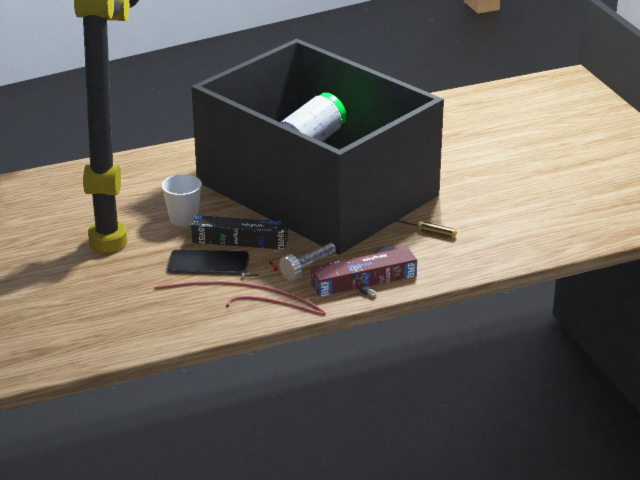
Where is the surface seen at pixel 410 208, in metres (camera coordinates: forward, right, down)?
(2.959, 0.180, -0.063)

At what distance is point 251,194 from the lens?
2.95 m

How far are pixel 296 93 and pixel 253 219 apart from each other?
0.42 metres

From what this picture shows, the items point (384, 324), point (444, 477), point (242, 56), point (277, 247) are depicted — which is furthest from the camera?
point (242, 56)

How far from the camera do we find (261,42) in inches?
209.51

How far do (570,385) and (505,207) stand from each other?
85.4 cm

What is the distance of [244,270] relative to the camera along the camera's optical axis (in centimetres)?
277.9

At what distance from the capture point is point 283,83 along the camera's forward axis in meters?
3.13

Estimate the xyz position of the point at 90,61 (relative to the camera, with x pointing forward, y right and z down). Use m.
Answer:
(2.687, -0.415, -0.322)

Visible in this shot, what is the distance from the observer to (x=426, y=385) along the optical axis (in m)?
3.68

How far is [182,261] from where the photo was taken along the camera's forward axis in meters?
2.81

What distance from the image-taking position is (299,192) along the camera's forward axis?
2.84 meters

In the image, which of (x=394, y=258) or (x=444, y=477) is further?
(x=444, y=477)

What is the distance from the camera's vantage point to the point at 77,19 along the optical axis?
16.607 feet

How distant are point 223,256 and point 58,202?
15.89 inches

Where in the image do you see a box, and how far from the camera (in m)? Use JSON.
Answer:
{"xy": [363, 271], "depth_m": 2.726}

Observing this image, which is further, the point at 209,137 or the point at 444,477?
the point at 444,477

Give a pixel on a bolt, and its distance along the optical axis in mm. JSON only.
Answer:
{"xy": [295, 264], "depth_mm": 2738}

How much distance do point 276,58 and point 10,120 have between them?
1974mm
